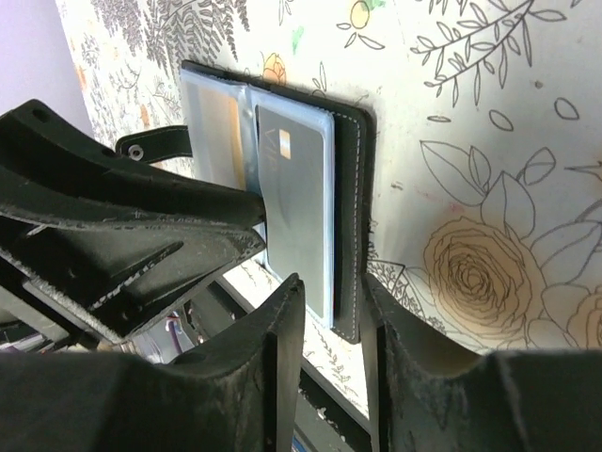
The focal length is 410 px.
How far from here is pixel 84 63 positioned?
1.635 feet

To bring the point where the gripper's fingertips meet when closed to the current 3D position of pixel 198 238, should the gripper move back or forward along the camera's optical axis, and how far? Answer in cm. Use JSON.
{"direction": "forward", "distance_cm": 3.2}

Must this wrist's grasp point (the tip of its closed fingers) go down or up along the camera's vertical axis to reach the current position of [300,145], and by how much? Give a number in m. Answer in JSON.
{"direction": "up", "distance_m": 0.051}

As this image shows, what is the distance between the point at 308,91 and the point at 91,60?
40.1 cm

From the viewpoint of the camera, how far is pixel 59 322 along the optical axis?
186 mm

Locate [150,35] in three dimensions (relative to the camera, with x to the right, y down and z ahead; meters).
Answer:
(-0.101, -0.129, 0.284)

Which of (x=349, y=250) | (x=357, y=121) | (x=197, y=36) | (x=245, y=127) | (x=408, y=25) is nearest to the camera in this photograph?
(x=408, y=25)

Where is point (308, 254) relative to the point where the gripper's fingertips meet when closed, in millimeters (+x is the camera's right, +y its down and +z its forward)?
(-8, -7, 30)

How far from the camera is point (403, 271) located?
0.144 meters

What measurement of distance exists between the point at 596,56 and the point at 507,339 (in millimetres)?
77

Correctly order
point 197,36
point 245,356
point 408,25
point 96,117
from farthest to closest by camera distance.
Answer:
point 96,117 > point 197,36 > point 408,25 > point 245,356

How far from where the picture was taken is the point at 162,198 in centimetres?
20.5

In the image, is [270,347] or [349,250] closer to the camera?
[270,347]

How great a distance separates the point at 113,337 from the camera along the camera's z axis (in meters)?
0.192

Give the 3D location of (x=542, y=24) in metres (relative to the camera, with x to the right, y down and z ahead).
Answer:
(0.052, -0.043, 0.083)

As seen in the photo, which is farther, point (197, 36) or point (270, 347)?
point (197, 36)

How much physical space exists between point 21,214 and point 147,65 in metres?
0.190

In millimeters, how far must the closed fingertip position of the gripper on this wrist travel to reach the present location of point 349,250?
17

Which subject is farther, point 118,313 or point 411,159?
point 118,313

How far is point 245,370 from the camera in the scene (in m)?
0.062

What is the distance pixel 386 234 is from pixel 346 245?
0.019m

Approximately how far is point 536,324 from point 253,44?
155 mm

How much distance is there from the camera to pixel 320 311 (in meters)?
0.187

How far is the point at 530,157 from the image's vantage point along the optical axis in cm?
9.3

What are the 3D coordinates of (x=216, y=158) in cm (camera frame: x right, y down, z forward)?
(-4.6, -3.7, 23.2)

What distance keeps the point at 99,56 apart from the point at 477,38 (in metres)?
0.433

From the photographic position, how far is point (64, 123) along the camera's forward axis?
20.6 centimetres
